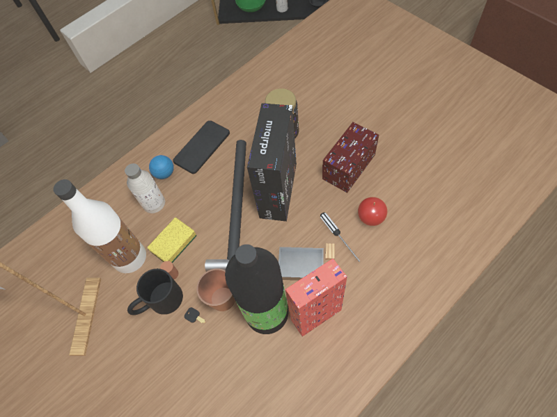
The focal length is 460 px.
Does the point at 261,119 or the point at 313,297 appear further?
the point at 261,119

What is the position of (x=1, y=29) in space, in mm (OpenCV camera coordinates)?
(-1404, -909, 2343)

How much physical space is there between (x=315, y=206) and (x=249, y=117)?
0.31 metres

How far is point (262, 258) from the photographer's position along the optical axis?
0.69m

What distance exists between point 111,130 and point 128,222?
1068 mm

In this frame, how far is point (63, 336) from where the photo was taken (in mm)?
939

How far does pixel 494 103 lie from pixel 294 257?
2.082 ft

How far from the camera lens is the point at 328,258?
3.175 ft

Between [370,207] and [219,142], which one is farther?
[219,142]

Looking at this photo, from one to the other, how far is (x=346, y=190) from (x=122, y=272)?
0.52m

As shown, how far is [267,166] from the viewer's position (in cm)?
84.3

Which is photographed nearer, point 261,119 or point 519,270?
point 261,119

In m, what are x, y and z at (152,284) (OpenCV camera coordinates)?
(-0.260, 0.157, 0.949)

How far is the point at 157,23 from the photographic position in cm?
224.5

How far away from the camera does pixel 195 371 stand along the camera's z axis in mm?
887

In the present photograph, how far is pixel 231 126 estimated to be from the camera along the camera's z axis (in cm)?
115.9

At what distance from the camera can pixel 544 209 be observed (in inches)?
65.47
